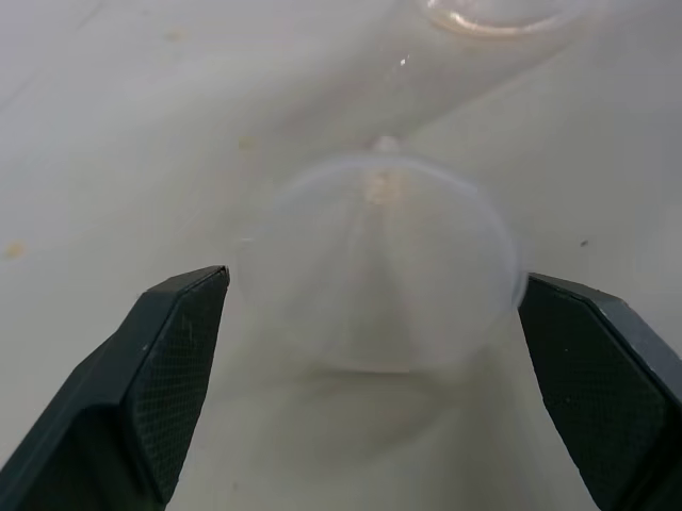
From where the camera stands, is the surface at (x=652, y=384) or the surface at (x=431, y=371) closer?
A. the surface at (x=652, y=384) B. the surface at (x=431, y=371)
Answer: A.
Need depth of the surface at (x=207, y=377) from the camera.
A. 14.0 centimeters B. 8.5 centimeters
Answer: B.
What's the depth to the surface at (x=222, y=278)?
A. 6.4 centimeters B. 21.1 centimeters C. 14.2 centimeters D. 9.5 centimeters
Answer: D.
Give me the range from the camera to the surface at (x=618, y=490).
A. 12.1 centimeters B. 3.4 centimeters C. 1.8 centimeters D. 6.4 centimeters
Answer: D.
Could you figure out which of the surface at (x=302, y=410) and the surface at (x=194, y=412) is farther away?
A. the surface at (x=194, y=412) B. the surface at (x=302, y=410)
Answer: B.
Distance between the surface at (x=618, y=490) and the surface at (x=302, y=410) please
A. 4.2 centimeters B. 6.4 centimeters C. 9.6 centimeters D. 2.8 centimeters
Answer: B.
